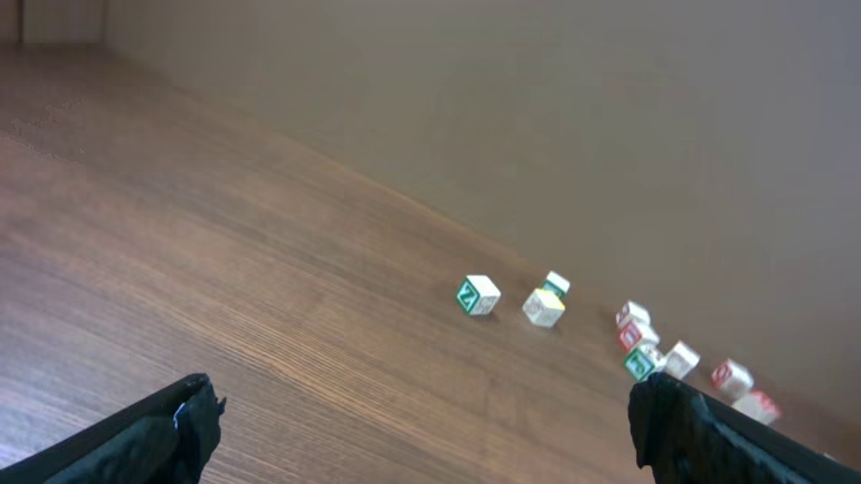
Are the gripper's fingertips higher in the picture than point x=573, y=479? yes
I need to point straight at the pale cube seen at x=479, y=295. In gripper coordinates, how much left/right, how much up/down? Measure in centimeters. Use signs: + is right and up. (4.9, -17.2)
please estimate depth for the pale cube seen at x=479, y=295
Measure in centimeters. 44.6
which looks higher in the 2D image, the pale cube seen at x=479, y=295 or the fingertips the pale cube seen at x=479, y=295
